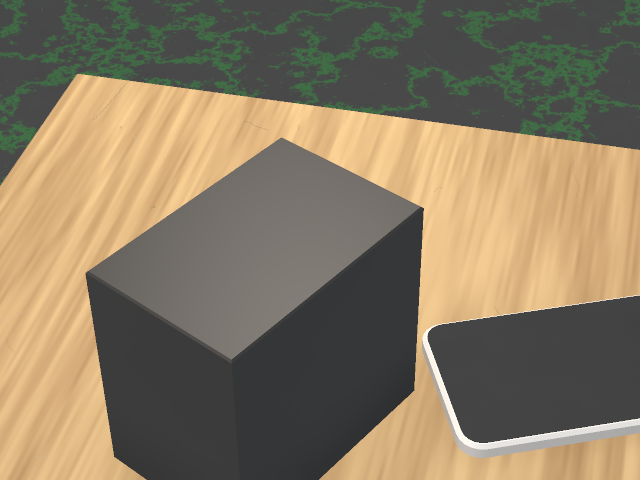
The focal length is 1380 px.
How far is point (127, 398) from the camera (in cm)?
51.4
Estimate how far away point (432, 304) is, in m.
0.616
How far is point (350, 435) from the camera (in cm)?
54.5
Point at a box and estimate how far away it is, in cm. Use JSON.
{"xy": [260, 323], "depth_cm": 46.4}
